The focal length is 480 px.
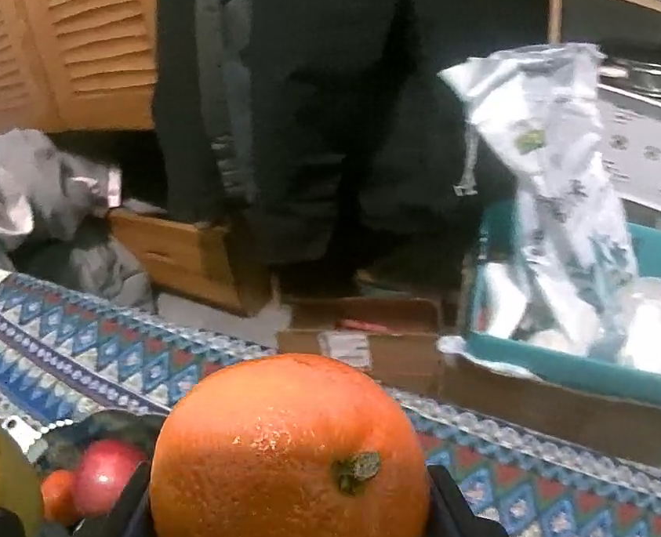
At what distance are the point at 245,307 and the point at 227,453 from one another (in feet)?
3.03

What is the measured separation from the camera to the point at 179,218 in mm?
723

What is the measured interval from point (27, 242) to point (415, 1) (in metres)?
0.76

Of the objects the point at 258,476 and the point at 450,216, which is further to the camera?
the point at 450,216

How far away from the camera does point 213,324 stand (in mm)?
1010

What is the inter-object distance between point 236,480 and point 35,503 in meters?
0.10

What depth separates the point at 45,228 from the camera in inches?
31.51

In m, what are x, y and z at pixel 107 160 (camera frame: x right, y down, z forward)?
(-0.501, -0.265, 1.012)

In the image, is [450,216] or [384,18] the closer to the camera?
[384,18]

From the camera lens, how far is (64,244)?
0.88 meters

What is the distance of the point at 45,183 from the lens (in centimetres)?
77.8

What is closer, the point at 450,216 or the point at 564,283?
the point at 564,283

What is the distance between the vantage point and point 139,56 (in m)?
0.70

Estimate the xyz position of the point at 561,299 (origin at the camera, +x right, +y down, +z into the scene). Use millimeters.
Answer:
(265, 26, 513)

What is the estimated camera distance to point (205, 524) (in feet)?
0.25

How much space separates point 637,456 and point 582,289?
234 millimetres

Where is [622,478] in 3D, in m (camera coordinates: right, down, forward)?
(0.236, 0.152, 0.305)

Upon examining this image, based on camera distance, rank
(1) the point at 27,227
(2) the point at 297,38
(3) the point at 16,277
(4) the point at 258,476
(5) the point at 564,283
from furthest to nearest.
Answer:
(1) the point at 27,227 > (3) the point at 16,277 > (5) the point at 564,283 > (2) the point at 297,38 > (4) the point at 258,476

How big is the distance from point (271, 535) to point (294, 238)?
55.4 cm

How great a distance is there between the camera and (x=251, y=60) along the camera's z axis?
52.0cm

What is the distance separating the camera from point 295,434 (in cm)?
8.2

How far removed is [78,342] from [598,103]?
28.47 inches

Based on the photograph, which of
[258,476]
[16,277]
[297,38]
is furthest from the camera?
[16,277]
